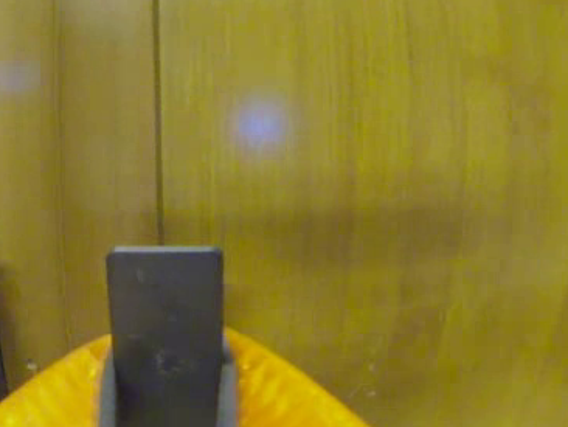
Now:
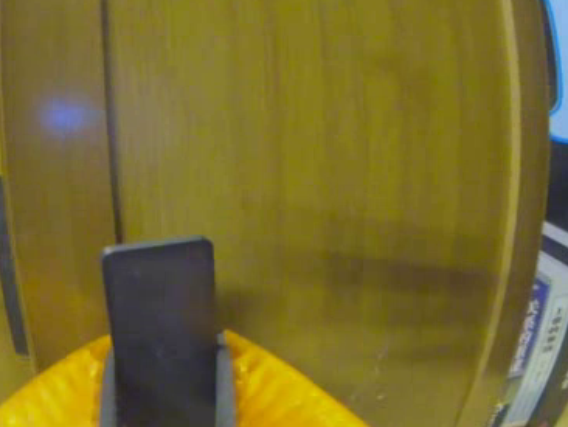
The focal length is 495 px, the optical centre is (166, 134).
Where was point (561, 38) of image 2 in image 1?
out of view
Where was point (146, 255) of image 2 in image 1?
moved
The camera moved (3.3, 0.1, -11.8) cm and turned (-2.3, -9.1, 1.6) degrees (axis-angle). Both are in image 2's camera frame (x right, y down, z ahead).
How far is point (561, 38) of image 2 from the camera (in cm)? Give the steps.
In image 1: out of view, so can't triangulate
Depth ≈ 52.1 cm
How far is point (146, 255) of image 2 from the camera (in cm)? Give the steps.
In image 1: it moved, so can't triangulate
Depth ≈ 12.2 cm
